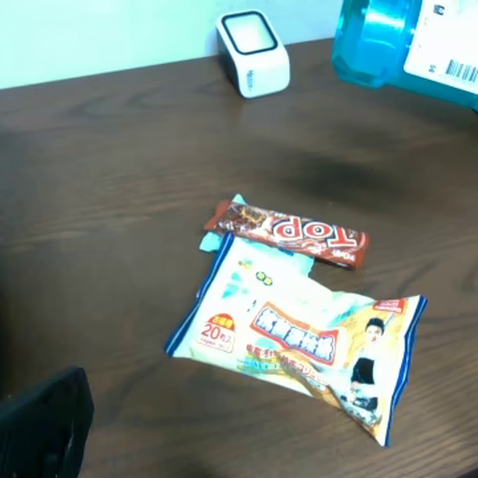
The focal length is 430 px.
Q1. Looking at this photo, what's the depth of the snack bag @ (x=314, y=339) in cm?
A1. 40.0

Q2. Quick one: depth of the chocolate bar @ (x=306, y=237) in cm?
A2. 47.7

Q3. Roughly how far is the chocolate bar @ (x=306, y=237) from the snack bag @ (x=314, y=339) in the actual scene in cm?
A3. 12.3

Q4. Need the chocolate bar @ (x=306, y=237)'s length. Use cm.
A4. 17.8

